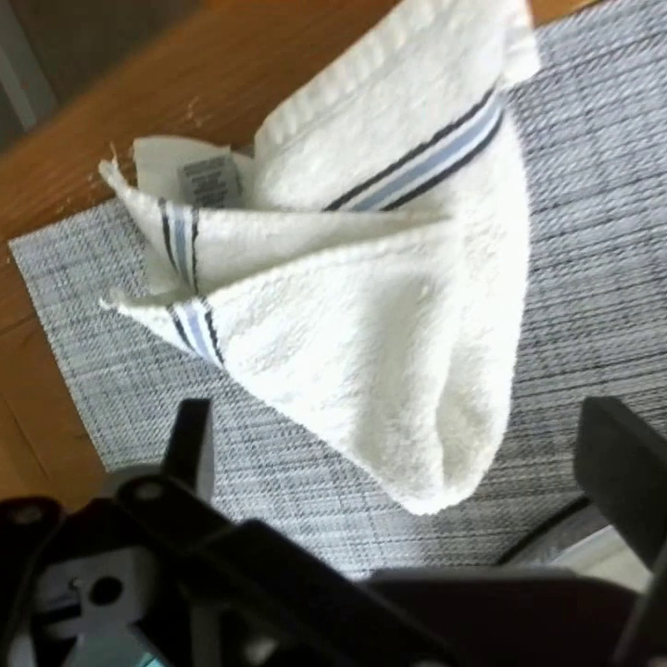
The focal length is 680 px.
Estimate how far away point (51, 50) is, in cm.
109.1
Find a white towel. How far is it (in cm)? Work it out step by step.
Position in the image: (337, 288)
Edge pixels: (147, 241), (527, 259)
Size in the image = √((527 - 147)² + (259 - 241)²) = 380 px
Actual size ≈ 15.4 cm
Depth = focal length × actual size / size in the image = 680 × 15.4 / 380 = 27.6 cm
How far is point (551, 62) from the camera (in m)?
0.261
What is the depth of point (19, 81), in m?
1.060
